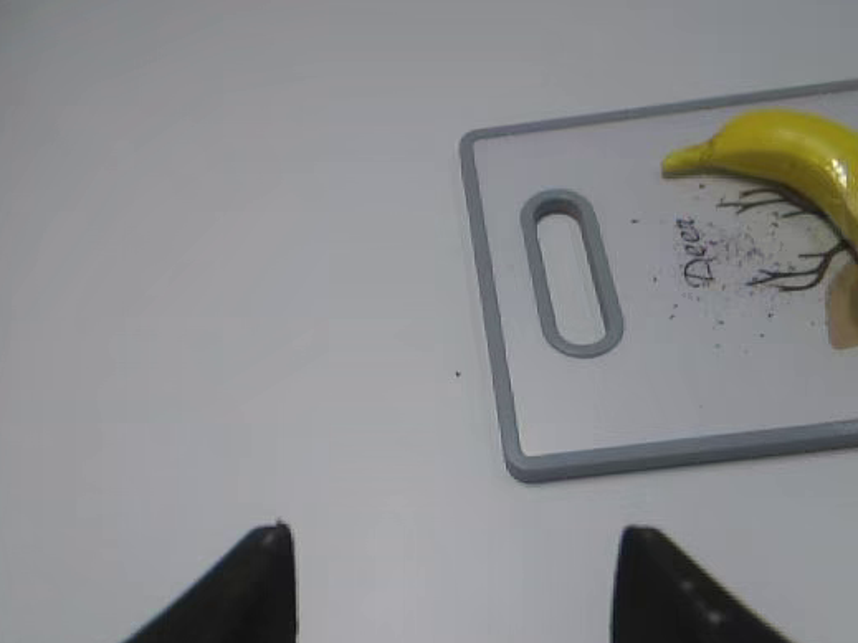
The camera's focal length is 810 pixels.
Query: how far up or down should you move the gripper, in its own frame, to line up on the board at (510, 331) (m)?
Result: The up/down move of the end effector in its own frame that lines it up with the board at (510, 331) is 0.051 meters down.
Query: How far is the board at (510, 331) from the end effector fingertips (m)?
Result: The separation between the fingertips and the board at (510, 331) measures 0.295 meters.
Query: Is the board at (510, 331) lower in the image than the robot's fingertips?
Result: No.
